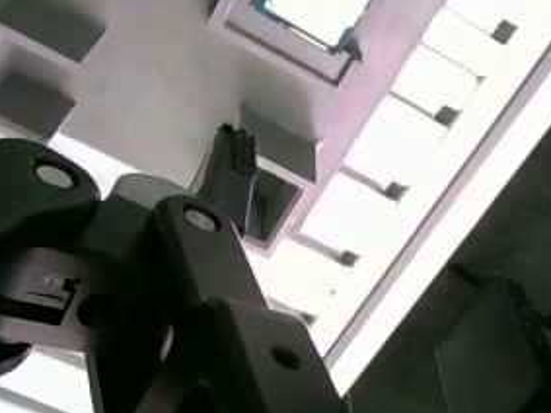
Query: How far is the point at (497, 265) located from the point at (102, 170), in cm? Don't use digits.
Result: One hundred eleven centimetres
Query: What distance separates the point at (306, 299) from the camera, in cm? Don't use digits.
Result: Thirty-seven centimetres
Query: How far does the camera sit from the point at (497, 265), in cm? Don't use digits.
Result: One hundred thirty-five centimetres
Query: Guess how far the point at (197, 238) is from the lens. Measure in cm. Don't use digits.
Result: Eleven centimetres
Query: Find the depth of the point at (146, 191). Measure in cm. Don't use digits.
Result: Thirteen centimetres
Query: Compute the depth of the point at (524, 176) in camera coordinates. Measure in cm. Don't use digits.
Result: One hundred twenty-seven centimetres
Query: How far does the camera sit from the point at (454, 106), in cm? Don't use digits.
Result: Thirty-two centimetres
